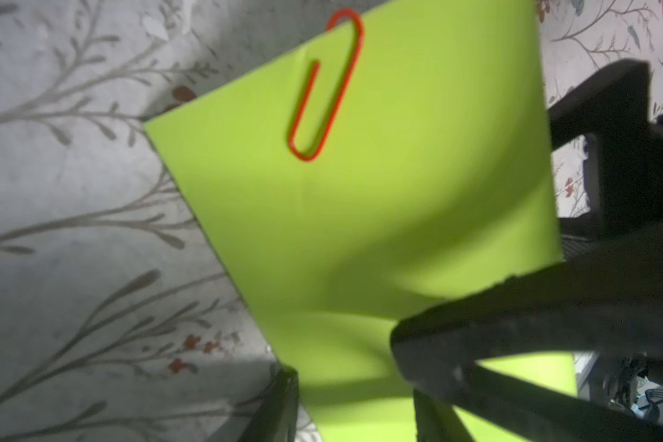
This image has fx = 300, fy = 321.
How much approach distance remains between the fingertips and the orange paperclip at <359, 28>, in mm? Roughly 10 mm.
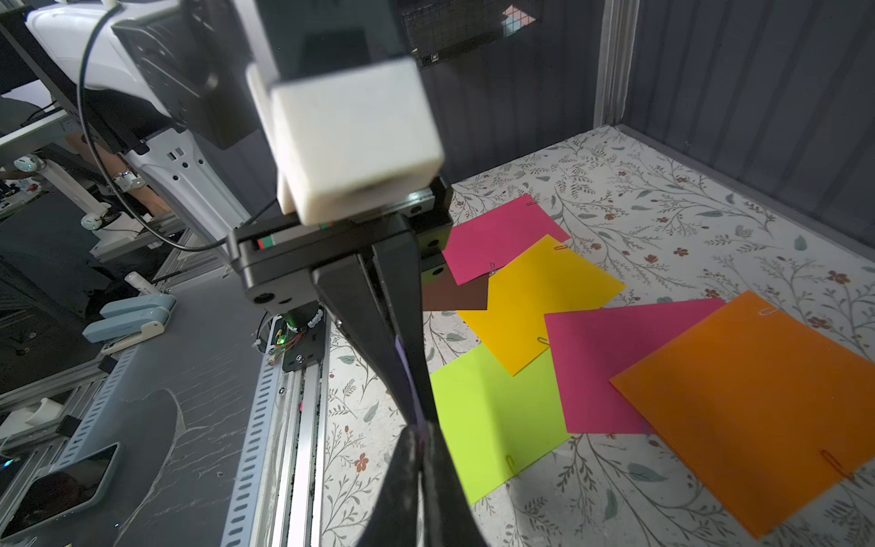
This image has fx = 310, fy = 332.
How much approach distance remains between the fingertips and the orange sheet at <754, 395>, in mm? Roughly 164 mm.
